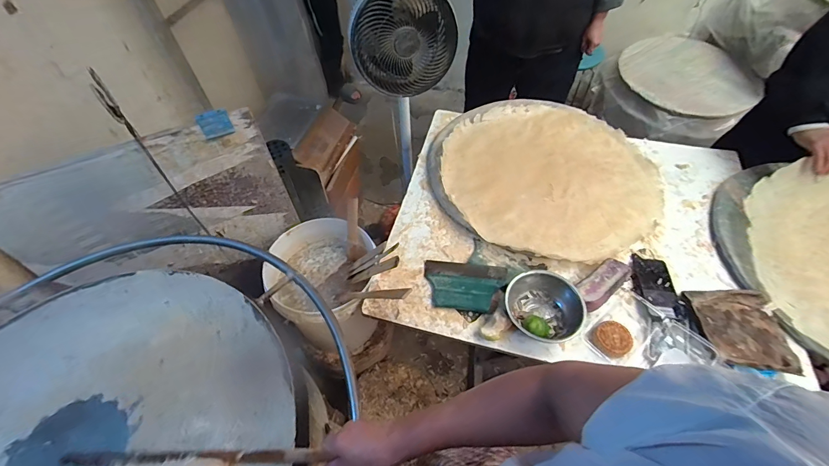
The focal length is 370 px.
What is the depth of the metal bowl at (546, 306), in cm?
81.5
